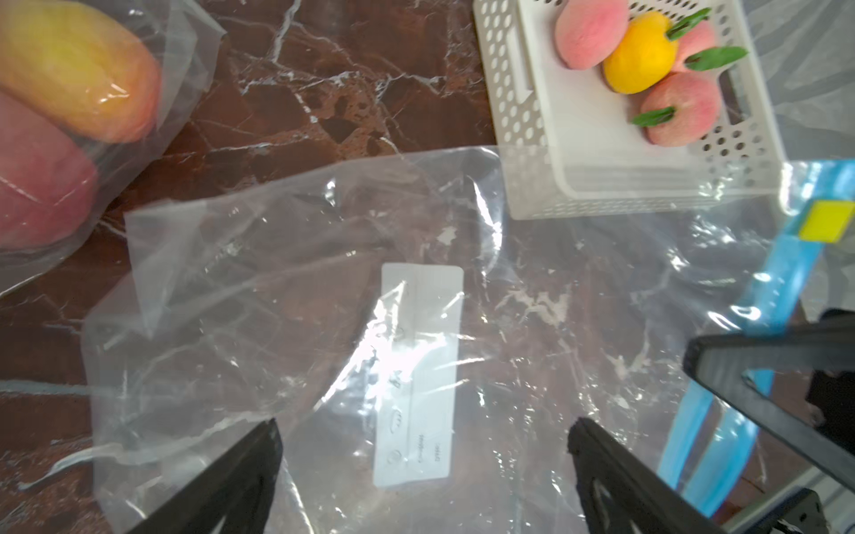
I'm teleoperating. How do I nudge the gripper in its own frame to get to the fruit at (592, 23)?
Right: 0.173 m, up: 0.158 m, forward: 0.320 m
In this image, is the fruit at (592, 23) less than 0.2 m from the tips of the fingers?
Nope
